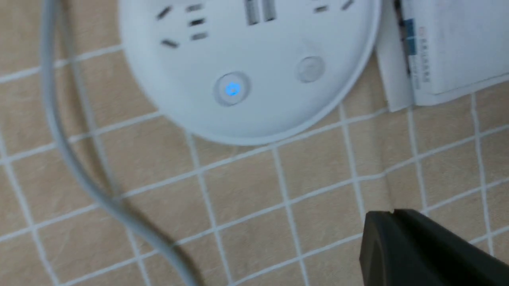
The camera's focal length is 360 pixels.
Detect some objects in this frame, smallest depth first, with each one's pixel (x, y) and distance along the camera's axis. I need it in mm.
- white round plastic device: [239, 72], 186 mm
- gray cable: [114, 209], 208 mm

